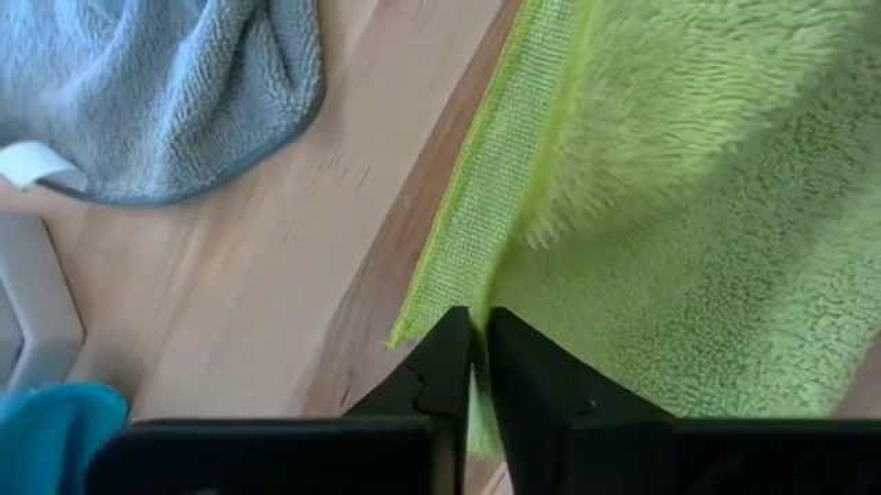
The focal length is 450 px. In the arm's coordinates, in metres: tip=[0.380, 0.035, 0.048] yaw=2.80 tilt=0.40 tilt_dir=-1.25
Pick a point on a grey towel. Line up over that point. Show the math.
Grey towel: pixel (163, 88)
Where the gripper would land: (508, 299)
Offset right in the picture ≈ -0.143 m
Offset up in the picture ≈ 0.086 m
Picture right, in the arm's axes = (cos(yaw), sin(yaw)) = (cos(2.80), sin(2.80)) = (-0.942, 0.335)
Picture up, in the arm's axes = (-sin(yaw), cos(yaw)) = (-0.335, -0.942)
Move = offset right × picture right + offset up × picture up = -0.143 × (-0.942, 0.335) + 0.086 × (-0.335, -0.942) = (0.106, -0.129) m
Goal = tip + move = (0.380, 0.035) + (0.106, -0.129) = (0.486, -0.094) m
Length of the move = √(0.106² + (-0.129)²) = 0.167 m
Lined up before the move (within 0.02 m)? 0.167 ≥ 0.02, so no
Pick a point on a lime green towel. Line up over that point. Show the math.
Lime green towel: pixel (658, 217)
Where the gripper would land: (508, 299)
Offset right in the picture ≈ 0.048 m
Offset up in the picture ≈ 0.028 m
Picture right, in the arm's axes = (cos(yaw), sin(yaw)) = (cos(2.80), sin(2.80)) = (-0.942, 0.335)
Picture up, in the arm's axes = (-sin(yaw), cos(yaw)) = (-0.335, -0.942)
Move = offset right × picture right + offset up × picture up = 0.048 × (-0.942, 0.335) + 0.028 × (-0.335, -0.942) = (-0.055, -0.010) m
Goal = tip + move = (0.380, 0.035) + (-0.055, -0.010) = (0.325, 0.025) m
Length of the move = √((-0.055)² + (-0.010)²) = 0.056 m
Lined up before the move (within 0.02 m)? 0.056 ≥ 0.02, so no
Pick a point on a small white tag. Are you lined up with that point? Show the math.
Small white tag: pixel (32, 164)
Where the gripper would land: (508, 299)
Offset right in the picture ≈ -0.211 m
Offset up in the picture ≈ 0.057 m
Picture right, in the arm's axes = (cos(yaw), sin(yaw)) = (cos(2.80), sin(2.80)) = (-0.942, 0.335)
Picture up, in the arm's axes = (-sin(yaw), cos(yaw)) = (-0.335, -0.942)
Move = offset right × picture right + offset up × picture up = -0.211 × (-0.942, 0.335) + 0.057 × (-0.335, -0.942) = (0.180, -0.124) m
Goal = tip + move = (0.380, 0.035) + (0.180, -0.124) = (0.560, -0.089) m
Length of the move = √(0.180² + (-0.124)²) = 0.219 m
Lined up (within 0.02 m)? 0.219 ≥ 0.02, so no
